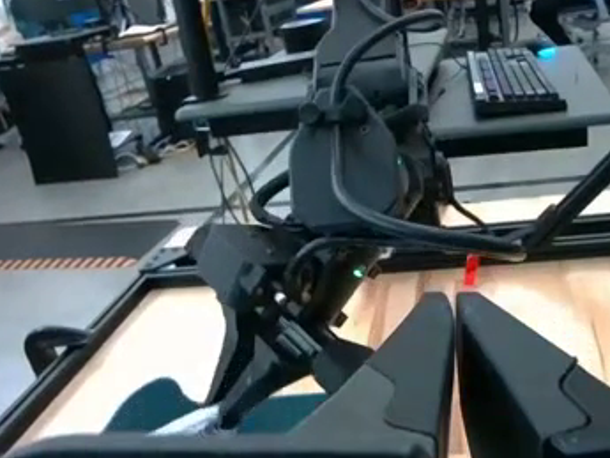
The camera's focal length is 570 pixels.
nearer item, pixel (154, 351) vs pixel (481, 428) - Pixel (481, 428)
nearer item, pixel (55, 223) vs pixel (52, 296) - Pixel (52, 296)
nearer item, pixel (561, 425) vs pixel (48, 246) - Pixel (561, 425)
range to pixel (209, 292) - 29.7 in
